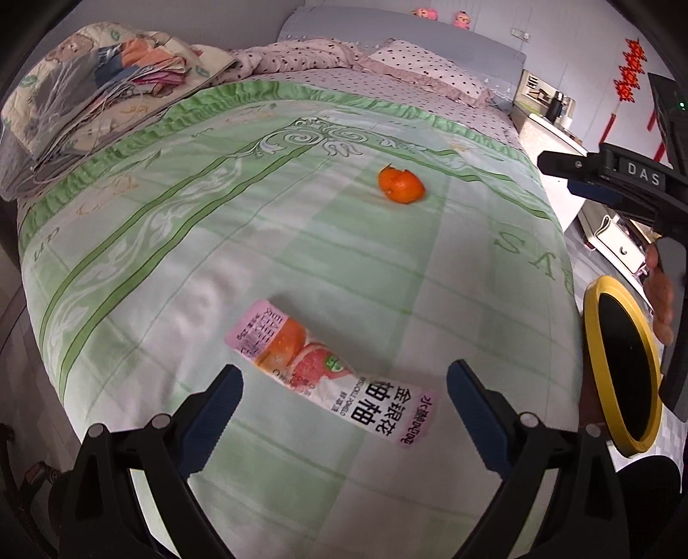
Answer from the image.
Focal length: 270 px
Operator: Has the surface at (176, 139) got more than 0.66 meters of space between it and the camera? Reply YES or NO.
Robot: NO
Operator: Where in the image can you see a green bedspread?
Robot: (214, 267)
